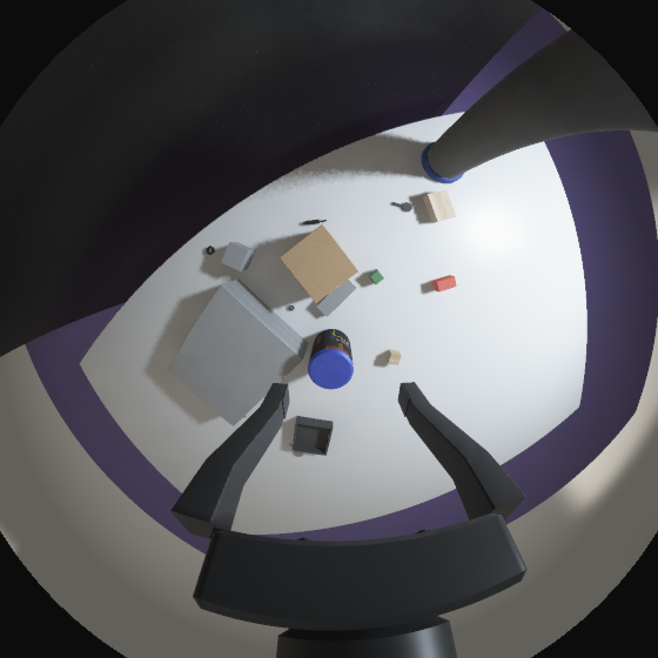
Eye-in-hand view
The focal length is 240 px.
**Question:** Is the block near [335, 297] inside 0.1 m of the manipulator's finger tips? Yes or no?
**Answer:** no

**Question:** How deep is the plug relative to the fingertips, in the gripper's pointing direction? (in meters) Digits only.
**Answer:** 0.304

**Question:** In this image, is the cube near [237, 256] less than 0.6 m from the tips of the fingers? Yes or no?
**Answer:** yes

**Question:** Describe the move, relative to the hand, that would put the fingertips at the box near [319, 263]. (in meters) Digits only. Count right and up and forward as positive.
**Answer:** -0.027, 0.075, 0.232

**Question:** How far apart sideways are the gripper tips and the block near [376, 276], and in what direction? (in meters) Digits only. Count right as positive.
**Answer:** 0.073

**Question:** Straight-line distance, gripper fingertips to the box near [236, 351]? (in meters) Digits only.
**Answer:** 0.306

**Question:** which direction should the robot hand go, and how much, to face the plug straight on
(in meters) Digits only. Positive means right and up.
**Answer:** -0.038, 0.150

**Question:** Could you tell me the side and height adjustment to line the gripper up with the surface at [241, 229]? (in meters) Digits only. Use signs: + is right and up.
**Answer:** -0.181, 0.145

